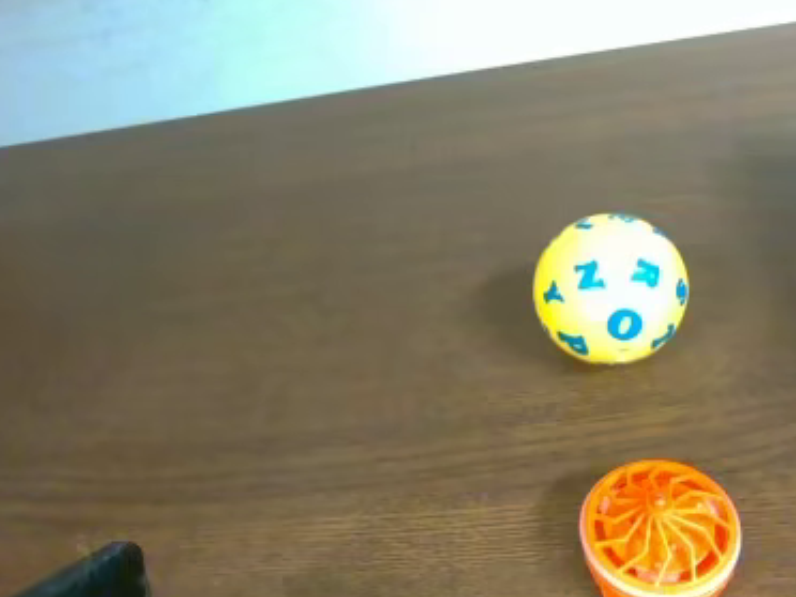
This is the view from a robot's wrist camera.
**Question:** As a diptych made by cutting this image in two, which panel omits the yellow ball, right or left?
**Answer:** left

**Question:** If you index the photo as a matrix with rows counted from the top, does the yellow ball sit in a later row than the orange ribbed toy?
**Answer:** no

